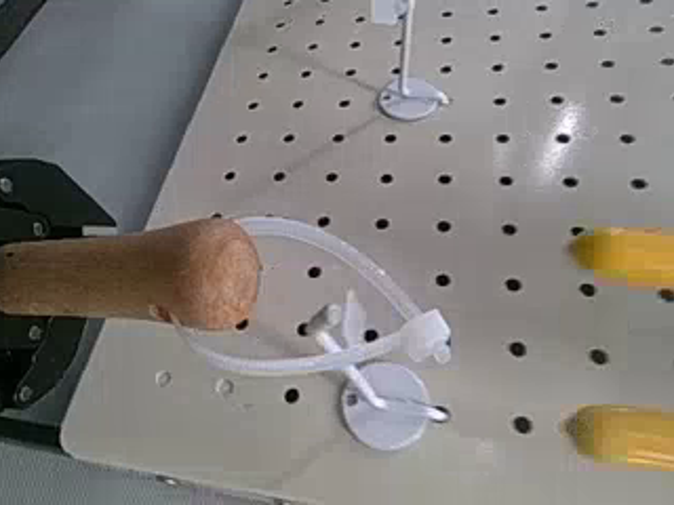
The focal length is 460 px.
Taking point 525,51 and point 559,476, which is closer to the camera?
point 559,476

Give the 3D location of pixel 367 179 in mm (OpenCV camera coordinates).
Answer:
(15, -38, 240)

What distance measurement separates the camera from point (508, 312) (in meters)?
0.194

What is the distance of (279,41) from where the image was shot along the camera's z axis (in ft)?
1.037

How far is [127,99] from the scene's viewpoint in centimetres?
34.8

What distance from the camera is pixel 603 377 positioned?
177 mm

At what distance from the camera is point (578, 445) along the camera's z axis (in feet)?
0.311

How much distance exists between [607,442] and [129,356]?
7.14 inches

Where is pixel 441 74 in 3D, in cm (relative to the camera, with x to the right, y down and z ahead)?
(6.1, -10.6, 27.7)

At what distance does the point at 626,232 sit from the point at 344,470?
0.402 ft

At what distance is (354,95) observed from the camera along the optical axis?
0.275m

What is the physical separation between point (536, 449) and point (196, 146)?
22.9 cm

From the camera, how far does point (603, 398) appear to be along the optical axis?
0.568 ft

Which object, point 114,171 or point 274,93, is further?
point 114,171

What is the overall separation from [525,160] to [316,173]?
0.346ft

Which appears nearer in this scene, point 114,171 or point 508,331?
point 508,331

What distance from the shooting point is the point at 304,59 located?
0.986 ft

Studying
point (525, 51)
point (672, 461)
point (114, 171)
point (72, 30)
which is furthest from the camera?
point (72, 30)

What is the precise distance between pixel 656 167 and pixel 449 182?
94 mm

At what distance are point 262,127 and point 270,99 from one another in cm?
2.4

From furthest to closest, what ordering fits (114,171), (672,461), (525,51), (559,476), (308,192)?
1. (114,171)
2. (525,51)
3. (308,192)
4. (559,476)
5. (672,461)

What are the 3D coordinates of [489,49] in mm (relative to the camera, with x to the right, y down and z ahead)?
(92, -124, 284)

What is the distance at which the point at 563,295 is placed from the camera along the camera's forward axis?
0.642ft
